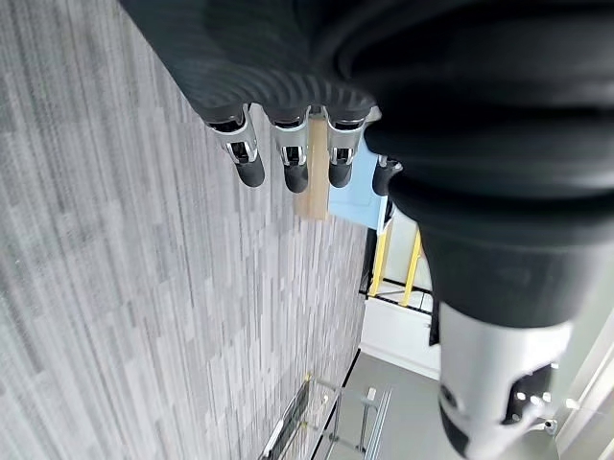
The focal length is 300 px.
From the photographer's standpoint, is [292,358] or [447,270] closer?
[447,270]

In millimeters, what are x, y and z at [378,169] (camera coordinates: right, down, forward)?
(38, -46, 175)

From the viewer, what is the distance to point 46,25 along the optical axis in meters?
0.451

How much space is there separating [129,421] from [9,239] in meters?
0.576

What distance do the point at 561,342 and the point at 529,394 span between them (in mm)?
17

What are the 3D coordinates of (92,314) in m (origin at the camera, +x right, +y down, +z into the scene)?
(-0.471, 0.144, 0.642)

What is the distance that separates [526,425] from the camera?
0.094m

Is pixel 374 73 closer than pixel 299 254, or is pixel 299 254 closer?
pixel 374 73

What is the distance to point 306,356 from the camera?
2.042 m

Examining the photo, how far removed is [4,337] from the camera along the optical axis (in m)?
0.505

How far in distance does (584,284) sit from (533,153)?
0.034 meters

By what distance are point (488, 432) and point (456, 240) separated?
7.6 cm

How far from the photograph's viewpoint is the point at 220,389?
1158 millimetres

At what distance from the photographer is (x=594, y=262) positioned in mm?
62

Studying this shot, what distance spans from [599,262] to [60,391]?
2.800ft

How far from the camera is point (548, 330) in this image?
73 millimetres

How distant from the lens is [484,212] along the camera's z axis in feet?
0.202

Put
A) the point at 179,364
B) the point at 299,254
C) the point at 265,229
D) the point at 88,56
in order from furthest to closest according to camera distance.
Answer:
the point at 299,254 → the point at 265,229 → the point at 179,364 → the point at 88,56

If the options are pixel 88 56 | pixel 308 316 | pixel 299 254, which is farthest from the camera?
pixel 308 316

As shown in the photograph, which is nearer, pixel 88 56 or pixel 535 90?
pixel 535 90

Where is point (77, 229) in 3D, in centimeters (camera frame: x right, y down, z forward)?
(-44.9, -3.5, 57.2)

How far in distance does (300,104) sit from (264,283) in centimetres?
122.8

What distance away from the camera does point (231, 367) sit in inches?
47.07
